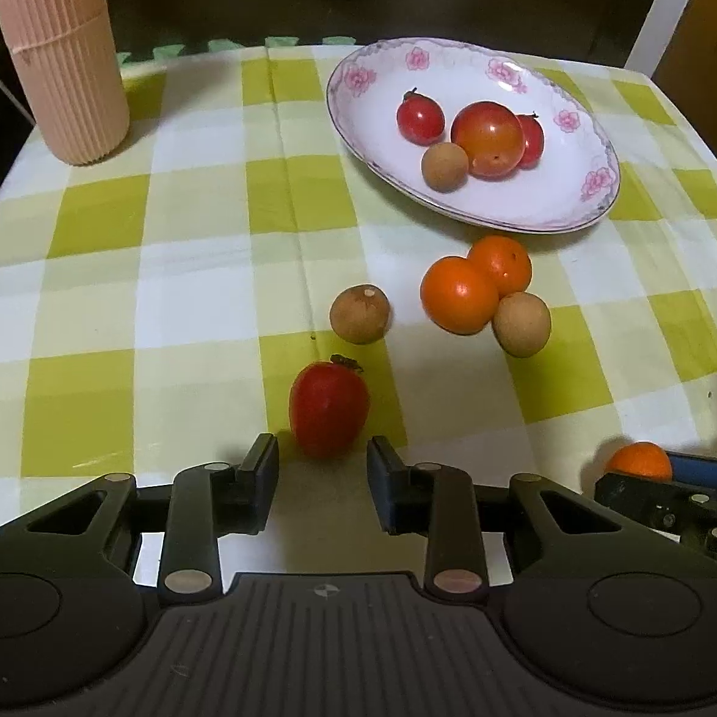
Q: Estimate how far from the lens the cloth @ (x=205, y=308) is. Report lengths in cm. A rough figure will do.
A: ~20 centimetres
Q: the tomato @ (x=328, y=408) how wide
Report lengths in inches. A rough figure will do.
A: ~1 inch
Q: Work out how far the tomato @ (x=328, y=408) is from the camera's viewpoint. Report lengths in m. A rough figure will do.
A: ~0.15 metres
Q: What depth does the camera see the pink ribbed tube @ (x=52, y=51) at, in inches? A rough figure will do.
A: ~6 inches
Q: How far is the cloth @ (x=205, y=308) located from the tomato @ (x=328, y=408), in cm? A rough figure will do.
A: ~8 centimetres
